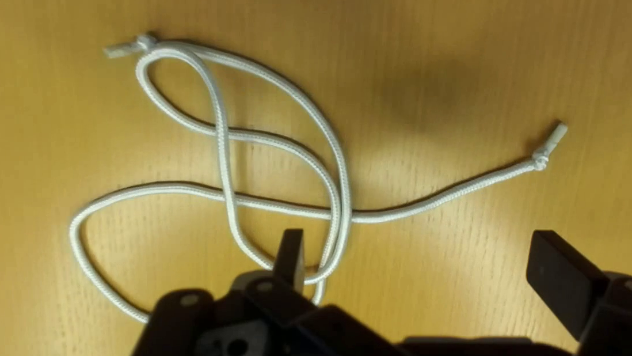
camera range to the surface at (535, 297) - 0.289 metres.
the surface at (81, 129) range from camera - 0.273 metres.
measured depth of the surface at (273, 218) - 0.284 metres.
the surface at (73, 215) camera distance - 0.290 metres.
